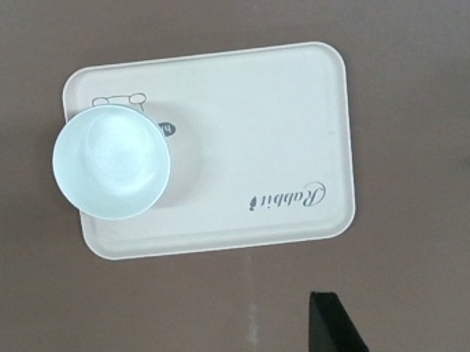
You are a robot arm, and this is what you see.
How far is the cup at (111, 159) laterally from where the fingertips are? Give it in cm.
left by 7.3
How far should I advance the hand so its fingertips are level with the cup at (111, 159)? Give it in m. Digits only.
0.411
